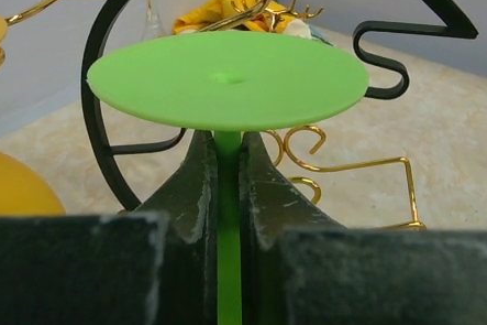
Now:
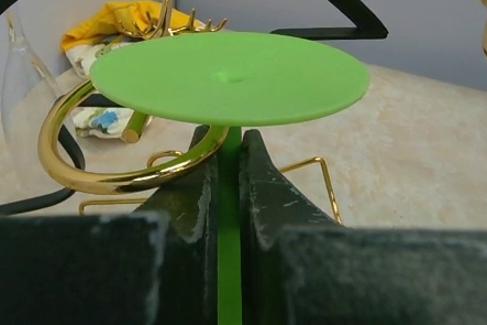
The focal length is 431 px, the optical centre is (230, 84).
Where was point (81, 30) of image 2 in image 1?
[191, 16]
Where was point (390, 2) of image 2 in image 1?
out of view
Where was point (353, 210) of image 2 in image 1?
[427, 199]
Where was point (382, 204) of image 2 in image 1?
[457, 197]
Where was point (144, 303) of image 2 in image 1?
on the gripper
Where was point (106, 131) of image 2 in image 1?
hidden
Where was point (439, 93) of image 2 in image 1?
out of view
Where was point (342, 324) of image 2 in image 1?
on the gripper
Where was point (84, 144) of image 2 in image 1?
hidden
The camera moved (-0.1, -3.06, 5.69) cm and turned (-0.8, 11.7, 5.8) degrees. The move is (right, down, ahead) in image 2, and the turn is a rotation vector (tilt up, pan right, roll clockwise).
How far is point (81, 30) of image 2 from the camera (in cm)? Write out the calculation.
In image 1: (191, 16)
Lens distortion: small
With the camera's turn undone = (191, 16) rotated by (0.8, -11.7, -5.8) degrees = (92, 16)
Disparity in y = 16 − 30 = -14 px
Pixels from centre = 16 − 84 = -68 px
Depth = (focal length × move down − pixels from centre × move ahead) / disparity = (431 × (-3.06) − (-68) × 5.69) / (-14) = (-1318.86 − (-386.92)) / (-14) = -931.94 / (-14) = 66.6 cm
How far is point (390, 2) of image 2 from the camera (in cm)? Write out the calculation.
In image 1: out of view, so can't triangulate
Depth ≈ 72.6 cm
